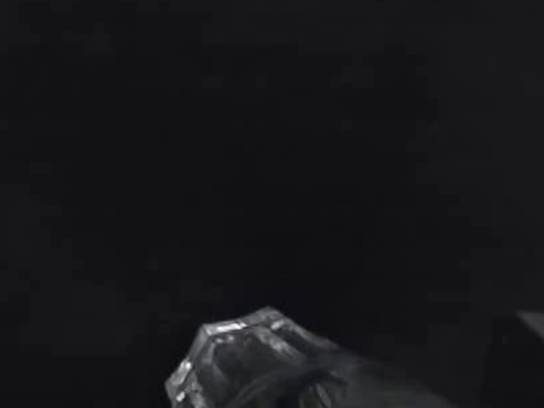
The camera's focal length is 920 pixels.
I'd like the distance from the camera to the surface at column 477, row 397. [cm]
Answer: Approximately 34.7 cm.
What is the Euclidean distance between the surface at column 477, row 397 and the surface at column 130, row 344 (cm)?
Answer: Close to 12.4 cm.
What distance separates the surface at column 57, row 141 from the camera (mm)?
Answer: Close to 290 mm.
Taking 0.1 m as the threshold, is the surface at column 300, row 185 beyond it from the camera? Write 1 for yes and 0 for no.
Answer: 1
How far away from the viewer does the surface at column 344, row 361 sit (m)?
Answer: 0.255 m from the camera.
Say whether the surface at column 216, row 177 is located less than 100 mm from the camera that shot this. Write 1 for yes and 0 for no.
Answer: 0
